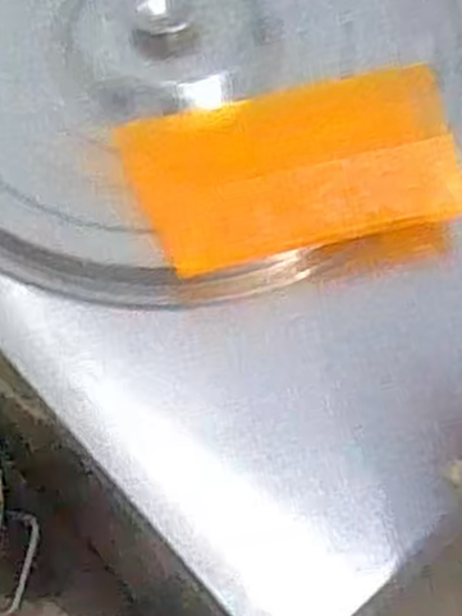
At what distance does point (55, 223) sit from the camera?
21.68 inches

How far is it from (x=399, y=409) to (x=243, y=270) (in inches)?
4.55

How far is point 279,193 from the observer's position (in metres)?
0.540

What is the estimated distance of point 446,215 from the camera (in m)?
0.530

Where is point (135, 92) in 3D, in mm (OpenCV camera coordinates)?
(-61, -136, 597)

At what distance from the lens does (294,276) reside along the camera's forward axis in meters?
0.528

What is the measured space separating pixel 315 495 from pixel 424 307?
0.121 m

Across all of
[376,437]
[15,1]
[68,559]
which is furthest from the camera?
[68,559]

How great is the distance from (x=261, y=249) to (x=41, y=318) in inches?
5.11

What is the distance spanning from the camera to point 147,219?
541 millimetres

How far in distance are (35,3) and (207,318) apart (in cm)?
25.4

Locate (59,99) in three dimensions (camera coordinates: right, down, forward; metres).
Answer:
(-0.108, -0.131, 0.590)

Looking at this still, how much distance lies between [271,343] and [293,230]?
0.216ft

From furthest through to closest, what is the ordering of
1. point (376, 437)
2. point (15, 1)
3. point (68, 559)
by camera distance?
point (68, 559)
point (15, 1)
point (376, 437)

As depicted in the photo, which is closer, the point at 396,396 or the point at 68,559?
the point at 396,396

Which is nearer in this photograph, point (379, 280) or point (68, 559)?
point (379, 280)

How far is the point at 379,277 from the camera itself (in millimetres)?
524

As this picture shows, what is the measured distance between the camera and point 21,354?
0.513 m

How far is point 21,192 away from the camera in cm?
55.8

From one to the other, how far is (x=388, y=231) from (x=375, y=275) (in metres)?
0.026

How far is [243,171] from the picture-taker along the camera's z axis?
542 millimetres

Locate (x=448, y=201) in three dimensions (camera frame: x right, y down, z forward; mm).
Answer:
(121, -59, 531)
